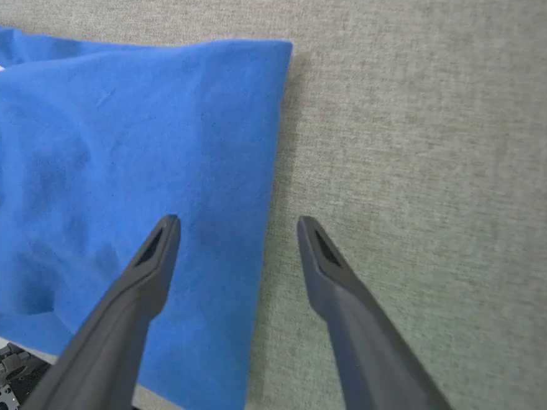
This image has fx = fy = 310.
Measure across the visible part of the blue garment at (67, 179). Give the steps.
Real size ≈ 16.6 cm
Edge pixels: (45, 352), (86, 42)
Size in pixels = √((86 − 45)² + (352 − 42)²) = 313 px
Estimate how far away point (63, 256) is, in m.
0.143
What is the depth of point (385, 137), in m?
0.123
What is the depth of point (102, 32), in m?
0.169
